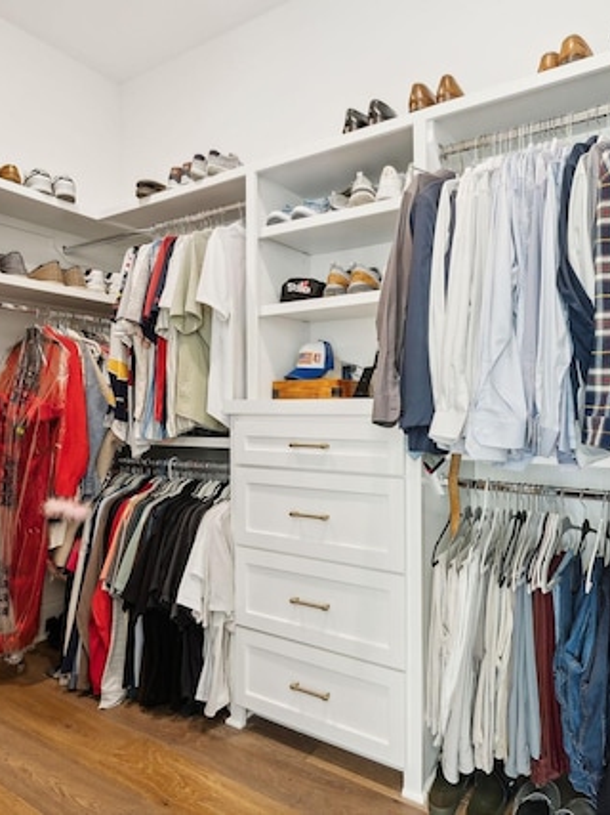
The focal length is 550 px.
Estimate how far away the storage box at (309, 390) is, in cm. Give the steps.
Edges: (271, 390), (355, 388)
Actual span ≈ 27.9 cm
Apparent span = √((355 − 271)² + (390 − 388)²) = 84 px
Distance from the camera = focal length × actual span / apparent span = 550 × 27.9 / 84 = 182.7 cm
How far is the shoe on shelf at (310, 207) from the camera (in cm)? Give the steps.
Edges: (289, 212), (329, 203)
Actual span ≈ 13.9 cm
Apparent span = √((329 − 289)² + (212 − 203)²) = 41 px
Distance from the camera = focal length × actual span / apparent span = 550 × 13.9 / 41 = 186.5 cm
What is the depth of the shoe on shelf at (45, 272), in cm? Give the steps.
Edges: (26, 275), (64, 281)
Actual span ≈ 15.8 cm
Apparent span = √((64 − 26)² + (281 − 275)²) = 38 px
Distance from the camera = focal length × actual span / apparent span = 550 × 15.8 / 38 = 228.7 cm
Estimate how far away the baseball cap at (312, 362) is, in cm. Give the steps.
Edges: (291, 368), (335, 368)
Actual span ≈ 15.4 cm
Apparent span = 335 − 291 = 44 px
Distance from the camera = focal length × actual span / apparent span = 550 × 15.4 / 44 = 192.5 cm
